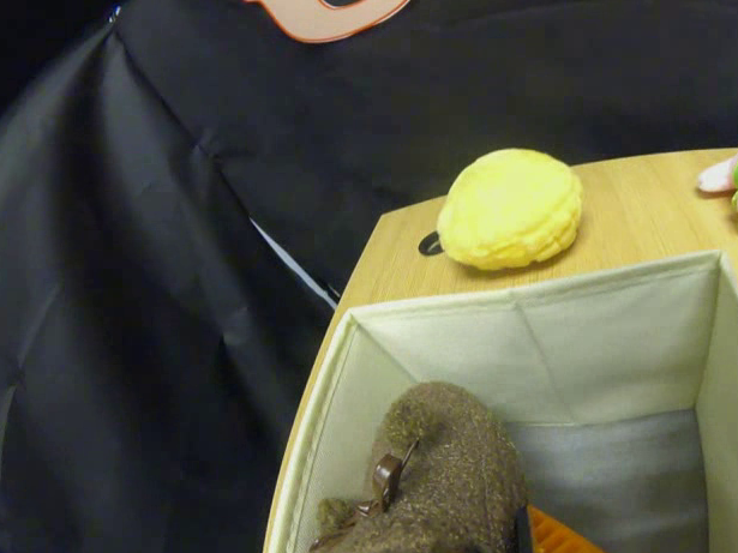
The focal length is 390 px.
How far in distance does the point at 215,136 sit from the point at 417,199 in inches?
19.40

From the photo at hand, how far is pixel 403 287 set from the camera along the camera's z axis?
1.686 feet

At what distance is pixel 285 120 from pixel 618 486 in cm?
85.1

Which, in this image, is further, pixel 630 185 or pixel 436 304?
pixel 630 185

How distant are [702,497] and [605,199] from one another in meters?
0.411

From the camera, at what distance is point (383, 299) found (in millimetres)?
522

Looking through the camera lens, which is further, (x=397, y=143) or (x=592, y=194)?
(x=397, y=143)

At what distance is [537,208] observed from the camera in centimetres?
34.3

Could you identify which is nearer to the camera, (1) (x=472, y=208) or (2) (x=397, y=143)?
(1) (x=472, y=208)

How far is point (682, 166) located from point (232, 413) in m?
0.934

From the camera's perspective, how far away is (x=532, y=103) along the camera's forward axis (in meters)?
0.570

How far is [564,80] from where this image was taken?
0.514 metres

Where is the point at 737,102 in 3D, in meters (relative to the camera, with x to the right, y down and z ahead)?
(0.535, -0.390, 0.373)

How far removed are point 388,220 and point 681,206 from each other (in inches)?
18.17

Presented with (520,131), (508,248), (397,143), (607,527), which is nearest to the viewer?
(607,527)

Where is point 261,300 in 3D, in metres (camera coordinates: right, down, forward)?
(-0.238, 0.049, 0.842)

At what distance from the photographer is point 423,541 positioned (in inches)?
3.33

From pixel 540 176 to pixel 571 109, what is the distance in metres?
0.323

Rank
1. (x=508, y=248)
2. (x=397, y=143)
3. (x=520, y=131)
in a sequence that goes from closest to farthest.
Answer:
(x=508, y=248) → (x=520, y=131) → (x=397, y=143)

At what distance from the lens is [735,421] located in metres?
0.101

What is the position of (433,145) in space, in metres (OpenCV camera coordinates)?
(0.102, -0.285, 0.703)

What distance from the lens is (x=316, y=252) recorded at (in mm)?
1005

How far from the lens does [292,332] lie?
89.8 cm
